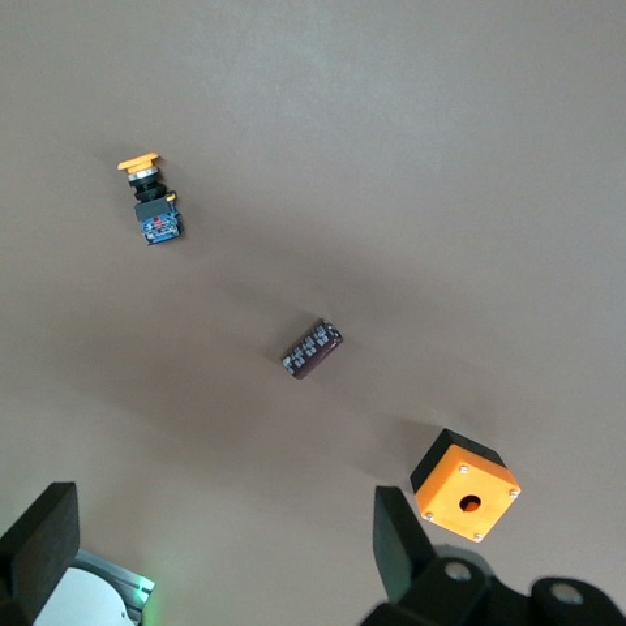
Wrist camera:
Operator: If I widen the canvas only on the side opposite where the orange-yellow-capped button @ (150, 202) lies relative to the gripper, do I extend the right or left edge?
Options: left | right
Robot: right
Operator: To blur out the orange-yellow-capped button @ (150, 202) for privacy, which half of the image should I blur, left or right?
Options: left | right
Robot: left
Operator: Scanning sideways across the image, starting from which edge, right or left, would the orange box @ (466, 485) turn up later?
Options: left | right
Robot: left
